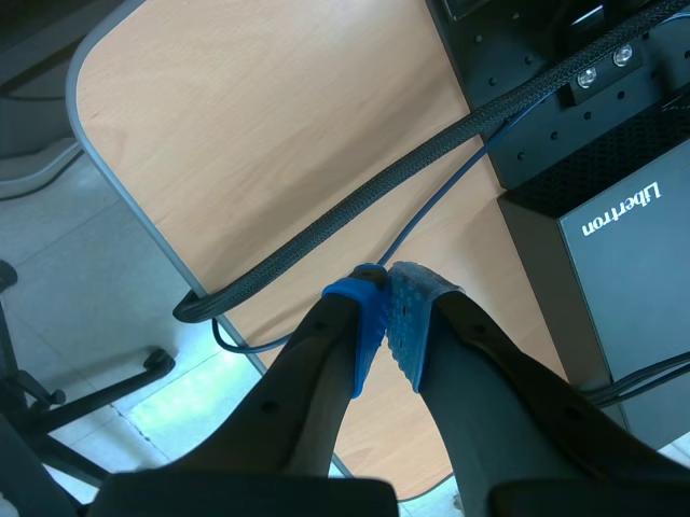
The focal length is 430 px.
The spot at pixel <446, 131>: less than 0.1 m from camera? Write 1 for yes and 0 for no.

0

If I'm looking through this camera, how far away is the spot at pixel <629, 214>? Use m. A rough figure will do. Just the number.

0.27

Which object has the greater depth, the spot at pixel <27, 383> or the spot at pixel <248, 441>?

spot at pixel <27, 383>

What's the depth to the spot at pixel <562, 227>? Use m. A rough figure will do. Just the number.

0.27

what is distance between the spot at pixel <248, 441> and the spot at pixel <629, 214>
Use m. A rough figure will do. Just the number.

0.30

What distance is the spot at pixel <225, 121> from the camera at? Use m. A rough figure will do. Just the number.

0.29

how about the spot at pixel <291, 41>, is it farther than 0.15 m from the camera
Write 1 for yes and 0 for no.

1

